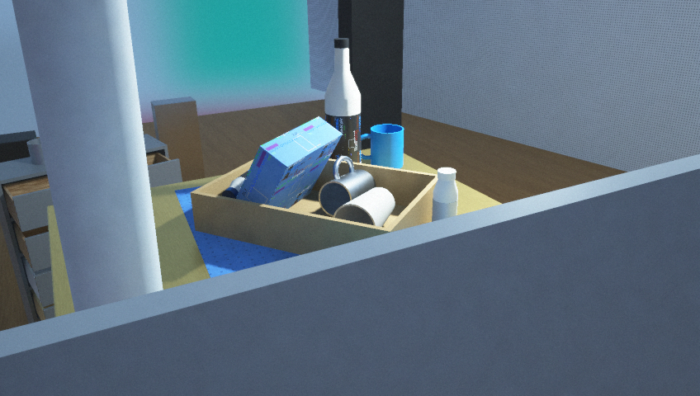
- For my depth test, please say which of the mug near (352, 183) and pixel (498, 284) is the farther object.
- That would be the mug near (352, 183).
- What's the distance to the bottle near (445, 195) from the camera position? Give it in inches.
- 37.3 inches.
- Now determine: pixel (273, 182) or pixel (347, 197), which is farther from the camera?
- The more distant is pixel (347, 197).
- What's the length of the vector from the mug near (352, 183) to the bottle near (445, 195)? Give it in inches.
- About 7.1 inches.
